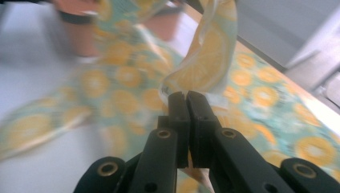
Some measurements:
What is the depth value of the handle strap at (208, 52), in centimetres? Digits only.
13.2
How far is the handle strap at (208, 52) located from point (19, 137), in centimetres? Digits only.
26.0
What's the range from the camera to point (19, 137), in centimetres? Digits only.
22.6
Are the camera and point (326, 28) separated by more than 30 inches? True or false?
True
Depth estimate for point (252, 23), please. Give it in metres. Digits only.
1.642
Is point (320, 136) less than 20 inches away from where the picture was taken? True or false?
True
